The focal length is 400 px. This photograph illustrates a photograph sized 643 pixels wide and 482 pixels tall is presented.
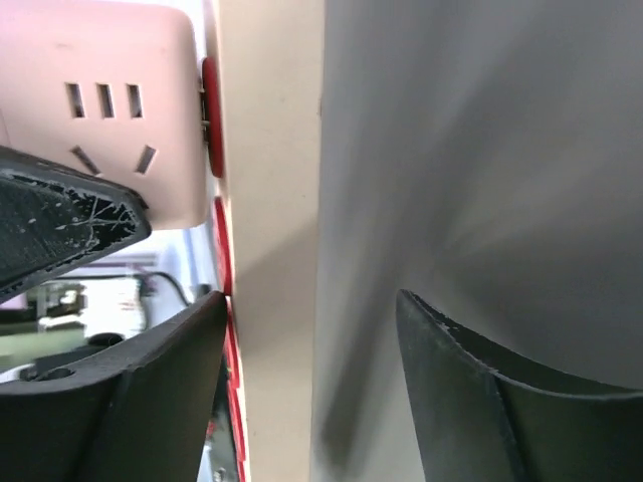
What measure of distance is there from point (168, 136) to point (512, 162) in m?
0.105

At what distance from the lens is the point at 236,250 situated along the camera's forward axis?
0.112 metres

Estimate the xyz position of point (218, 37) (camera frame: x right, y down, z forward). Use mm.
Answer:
(-24, -49, 92)

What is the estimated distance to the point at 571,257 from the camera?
4.37 inches

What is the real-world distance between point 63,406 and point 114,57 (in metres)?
0.079

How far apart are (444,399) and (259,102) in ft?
0.279

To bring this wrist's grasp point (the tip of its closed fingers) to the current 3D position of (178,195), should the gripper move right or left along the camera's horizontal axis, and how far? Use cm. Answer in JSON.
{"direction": "left", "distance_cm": 3.5}

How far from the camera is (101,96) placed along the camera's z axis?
98mm

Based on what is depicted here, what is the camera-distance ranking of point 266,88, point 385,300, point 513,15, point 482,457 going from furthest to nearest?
point 385,300 > point 513,15 > point 266,88 > point 482,457

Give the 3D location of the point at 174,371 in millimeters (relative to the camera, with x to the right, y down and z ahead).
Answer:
(-34, 30, 92)

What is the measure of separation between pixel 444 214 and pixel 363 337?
7.8 centimetres

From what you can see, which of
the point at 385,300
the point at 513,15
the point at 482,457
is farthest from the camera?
the point at 385,300

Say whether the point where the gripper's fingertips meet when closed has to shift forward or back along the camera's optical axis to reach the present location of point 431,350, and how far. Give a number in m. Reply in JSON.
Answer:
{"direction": "back", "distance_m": 0.047}

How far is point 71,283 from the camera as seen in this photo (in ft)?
2.206

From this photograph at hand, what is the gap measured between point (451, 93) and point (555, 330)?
0.298 ft

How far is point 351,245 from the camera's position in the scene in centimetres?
20.4

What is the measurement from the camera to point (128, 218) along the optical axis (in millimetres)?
98

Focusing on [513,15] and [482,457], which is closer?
[482,457]

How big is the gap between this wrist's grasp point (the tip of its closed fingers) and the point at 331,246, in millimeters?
74

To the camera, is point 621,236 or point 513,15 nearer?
point 621,236

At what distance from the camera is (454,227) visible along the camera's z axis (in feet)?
0.482

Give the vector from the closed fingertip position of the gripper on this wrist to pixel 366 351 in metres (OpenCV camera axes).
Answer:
(0.026, 0.033, 0.044)

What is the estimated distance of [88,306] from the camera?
0.677 metres

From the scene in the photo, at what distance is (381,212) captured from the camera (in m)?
0.183

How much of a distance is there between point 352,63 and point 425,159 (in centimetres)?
7.8

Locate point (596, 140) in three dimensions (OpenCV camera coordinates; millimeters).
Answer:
(75, -28, 105)

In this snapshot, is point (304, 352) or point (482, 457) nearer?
point (482, 457)
